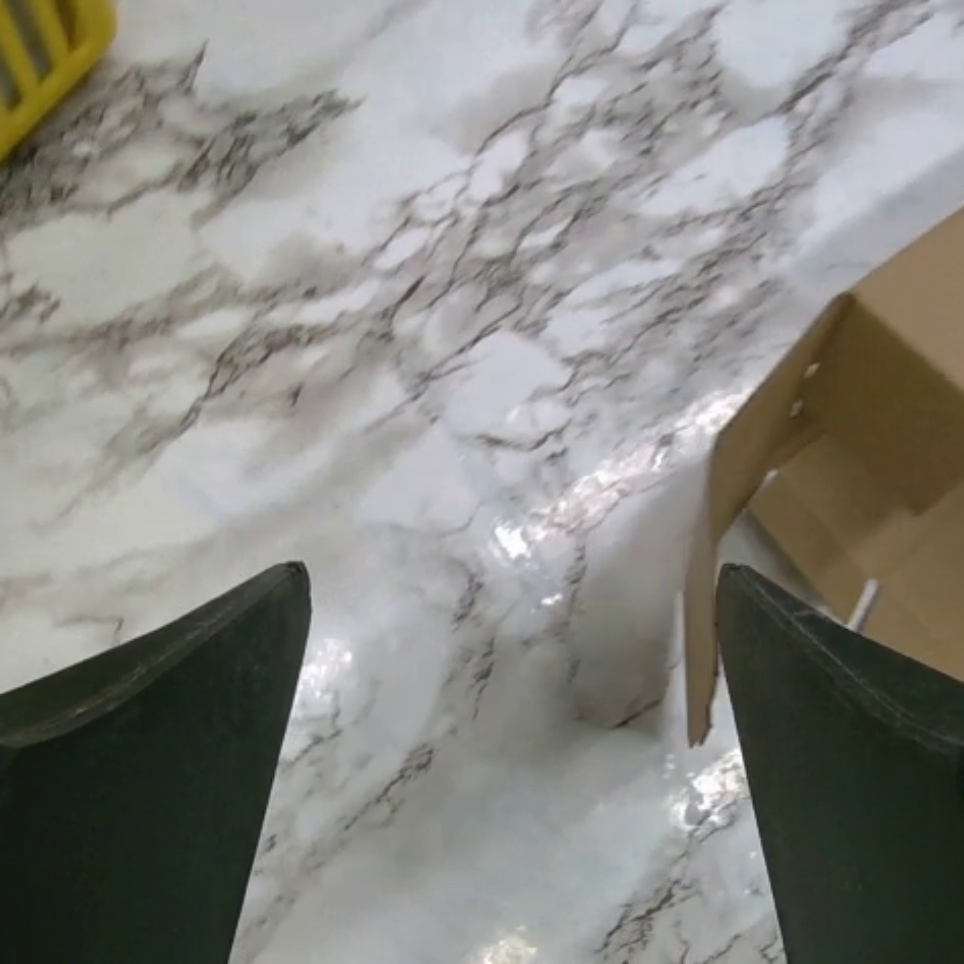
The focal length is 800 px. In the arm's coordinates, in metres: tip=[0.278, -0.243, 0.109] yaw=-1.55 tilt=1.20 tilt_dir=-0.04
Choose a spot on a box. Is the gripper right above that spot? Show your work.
Box: at (960, 454)
Going straight down, the gripper lands at: (478, 646)
Gap right in the image ≈ 0.110 m
Gap up in the image ≈ 0.037 m
Image right, in the arm's axes = (cos(yaw), sin(yaw)) = (cos(-1.55), sin(-1.55)) = (0.021, -1.000)
Image up, in the arm's axes = (-sin(yaw), cos(yaw)) = (1.000, 0.021)
Move = gap right × image right + gap up × image up = 0.110 × (0.021, -1.000) + 0.037 × (1.000, 0.021) = (0.039, -0.109) m
New position = tip + move = (0.278, -0.243) + (0.039, -0.109) = (0.317, -0.352) m
Length of the move = √(0.039² + (-0.109)²) = 0.116 m
Lined up (within 0.02 m)? 0.116 ≥ 0.02, so no
